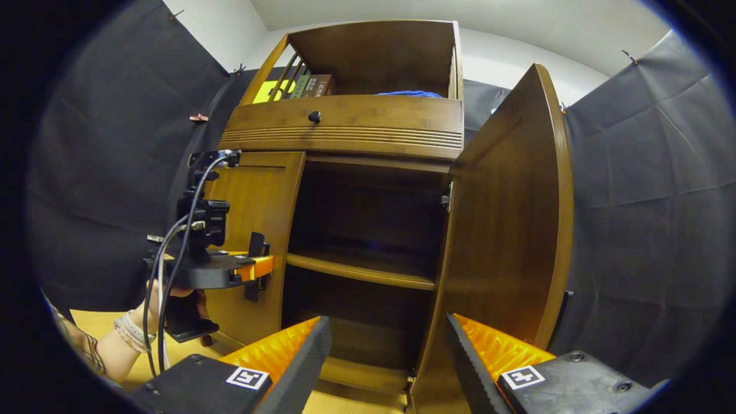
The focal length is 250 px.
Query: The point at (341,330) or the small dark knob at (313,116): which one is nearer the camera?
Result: the small dark knob at (313,116)
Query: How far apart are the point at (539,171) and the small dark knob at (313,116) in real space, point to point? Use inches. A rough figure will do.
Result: around 17 in
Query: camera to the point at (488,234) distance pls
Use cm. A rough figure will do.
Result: around 19 cm
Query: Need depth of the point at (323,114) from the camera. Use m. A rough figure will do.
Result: around 0.46 m
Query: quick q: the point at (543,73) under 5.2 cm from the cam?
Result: no
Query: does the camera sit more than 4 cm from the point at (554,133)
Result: yes
